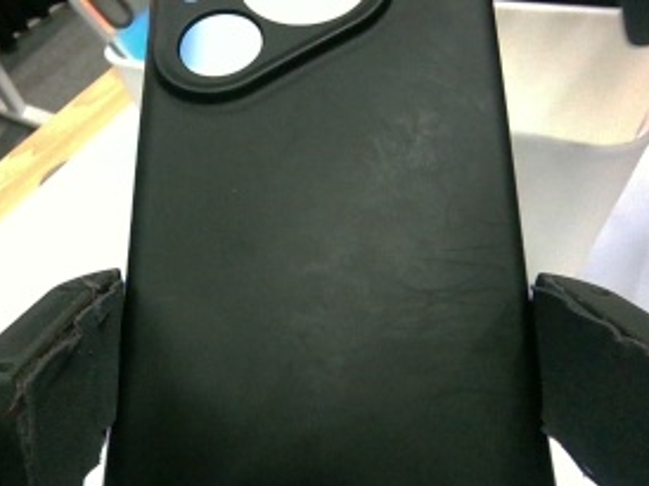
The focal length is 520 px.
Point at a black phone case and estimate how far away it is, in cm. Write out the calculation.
Location: (328, 444)
Opposite edges: (129, 284), (527, 284)
Span in pixels = 527 - 129 = 398 px
True span ≈ 7.1 cm
Depth = focal length * true span / span in pixels = 520 * 7.1 / 398 = 9.3 cm
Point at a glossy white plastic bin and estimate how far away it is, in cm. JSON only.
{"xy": [588, 86], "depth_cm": 25.3}
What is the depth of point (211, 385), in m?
0.089
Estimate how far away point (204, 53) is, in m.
0.105
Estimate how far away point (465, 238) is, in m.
0.092
